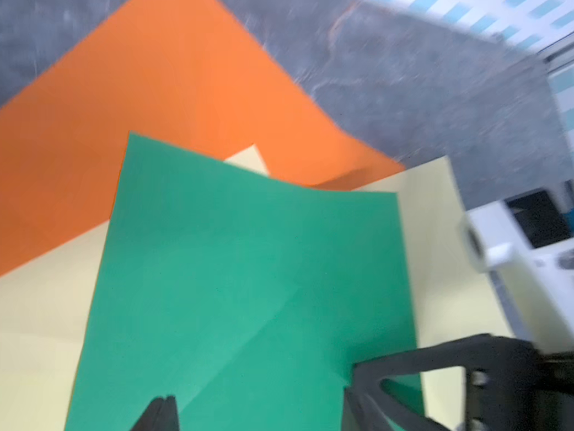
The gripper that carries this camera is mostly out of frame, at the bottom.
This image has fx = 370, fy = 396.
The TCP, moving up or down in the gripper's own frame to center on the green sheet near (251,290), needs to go 5.8 cm down.
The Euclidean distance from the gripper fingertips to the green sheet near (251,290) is 13.7 cm.
